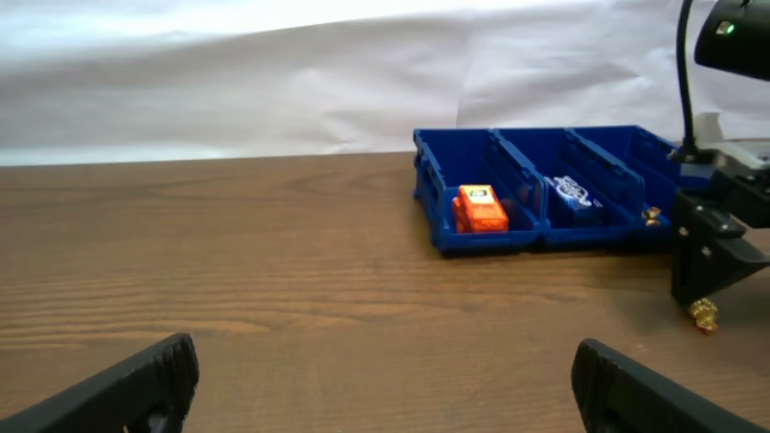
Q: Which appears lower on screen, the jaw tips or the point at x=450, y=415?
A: the point at x=450, y=415
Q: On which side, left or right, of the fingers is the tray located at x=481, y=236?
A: right
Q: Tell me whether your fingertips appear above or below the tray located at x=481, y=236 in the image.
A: below
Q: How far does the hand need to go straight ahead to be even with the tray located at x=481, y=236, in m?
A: 0.263
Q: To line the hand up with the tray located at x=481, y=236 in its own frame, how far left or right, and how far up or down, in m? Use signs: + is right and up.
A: 0.084, -0.110
